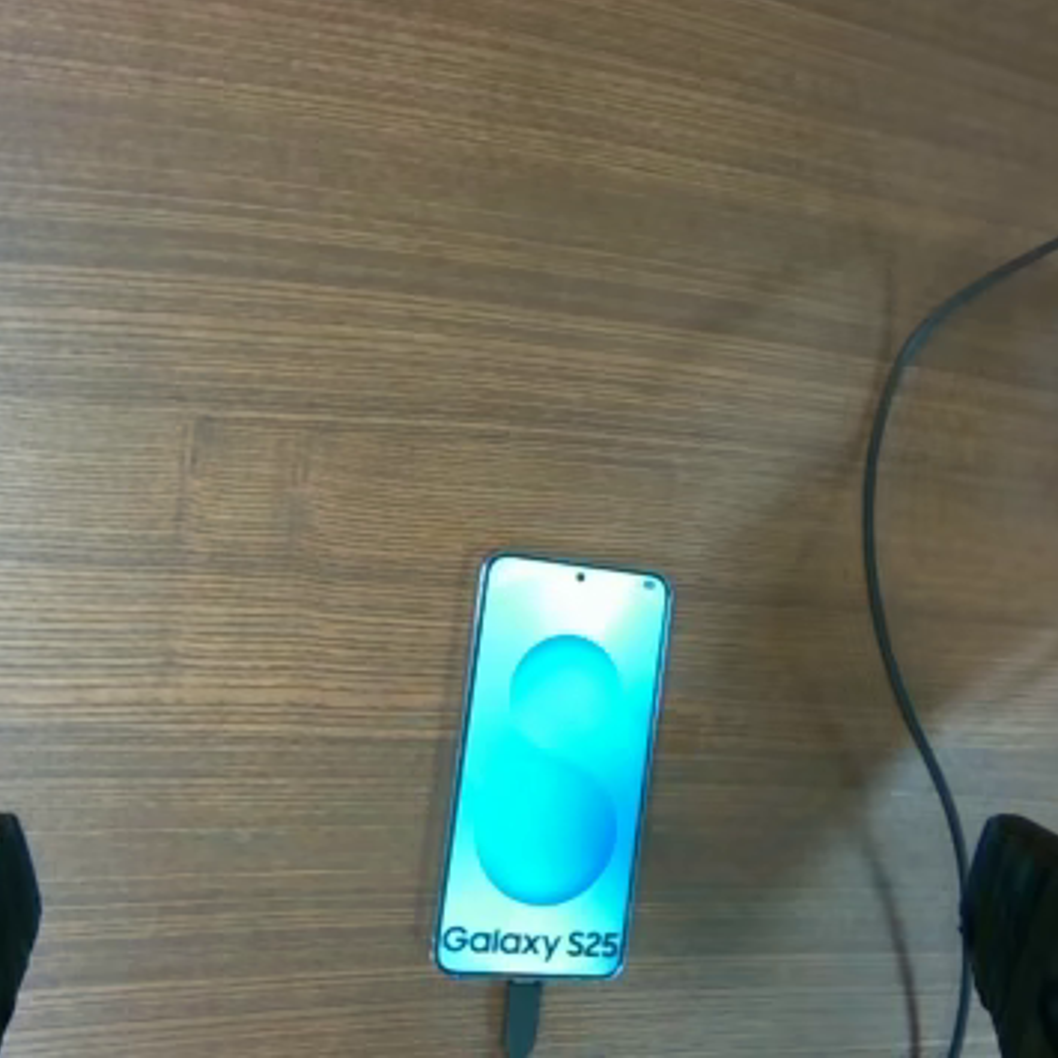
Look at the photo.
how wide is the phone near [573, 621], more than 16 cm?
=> Nope
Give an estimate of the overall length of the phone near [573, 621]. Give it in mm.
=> ~145 mm
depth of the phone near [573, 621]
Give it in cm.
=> ~34.2 cm
